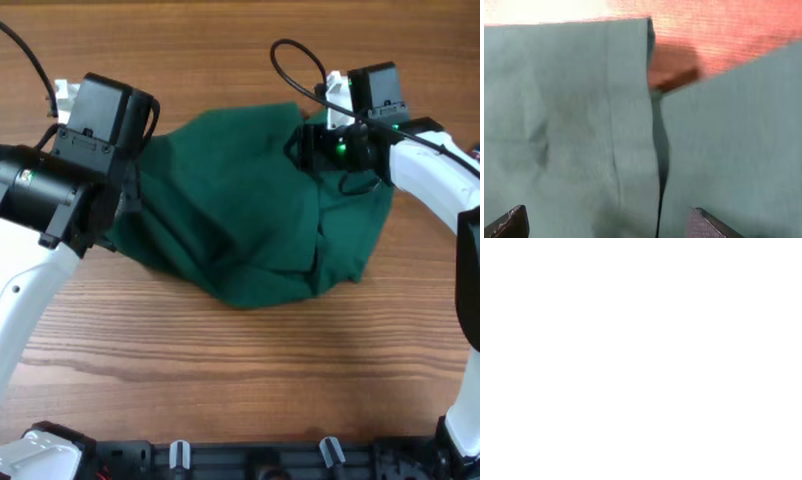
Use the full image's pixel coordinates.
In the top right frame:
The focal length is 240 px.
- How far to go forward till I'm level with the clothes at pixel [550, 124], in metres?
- Close to 0.065 m.
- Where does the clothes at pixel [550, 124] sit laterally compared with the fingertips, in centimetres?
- Looks like 4.0 cm to the left.
